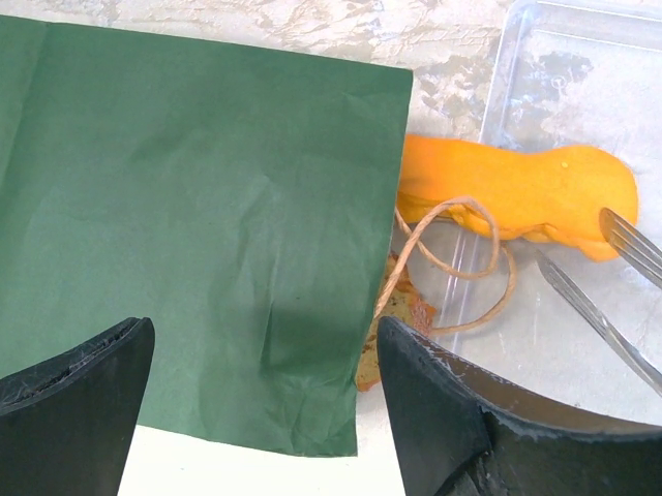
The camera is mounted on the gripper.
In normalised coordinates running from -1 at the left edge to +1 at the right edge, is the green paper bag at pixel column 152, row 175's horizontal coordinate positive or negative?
negative

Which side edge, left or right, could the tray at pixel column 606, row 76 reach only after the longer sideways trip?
left

